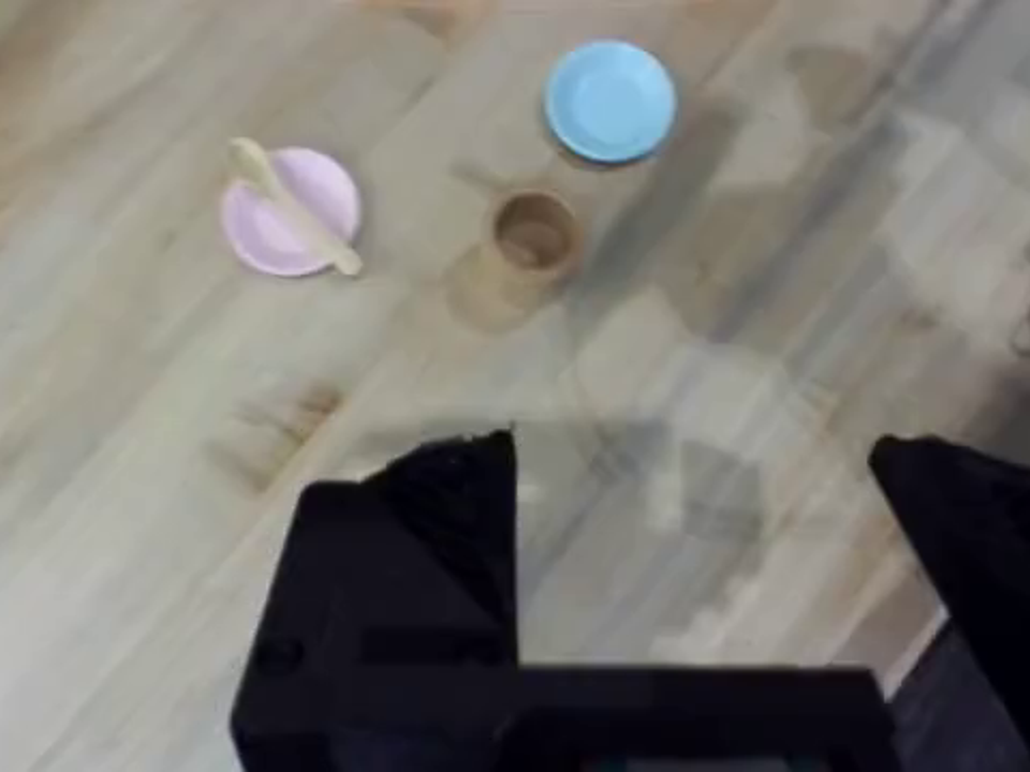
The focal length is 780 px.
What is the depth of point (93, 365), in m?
0.455
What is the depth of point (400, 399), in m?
0.459
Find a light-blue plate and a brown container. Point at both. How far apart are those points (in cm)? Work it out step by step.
Light-blue plate: pixel (610, 101), depth ≈ 48.6 cm
Brown container: pixel (524, 243), depth ≈ 45.5 cm
Gap across the image ≈ 10.8 cm
Depth gap = 48.6 − 45.5 = 3.1 cm
Total distance = √(gap across the image² + depth gap²) = √(10.8² + 3.1²) = 11.2 cm
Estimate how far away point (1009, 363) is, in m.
0.479
